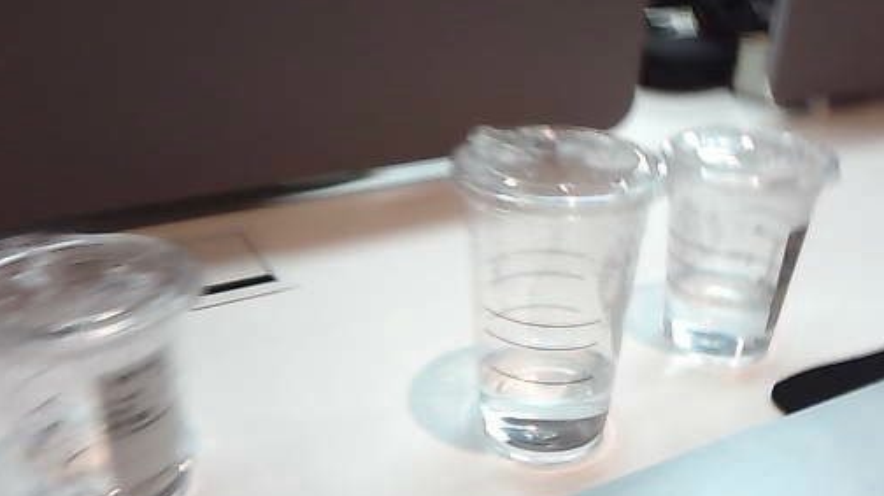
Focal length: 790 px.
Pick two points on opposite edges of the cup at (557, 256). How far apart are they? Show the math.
Real size ≈ 16.6 cm
Edges: (553, 128), (565, 462)
Size in the image = √((565 - 553)² + (462 - 128)²) = 334 px
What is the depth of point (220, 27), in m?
0.595
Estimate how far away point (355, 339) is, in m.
0.506
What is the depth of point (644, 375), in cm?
47.4
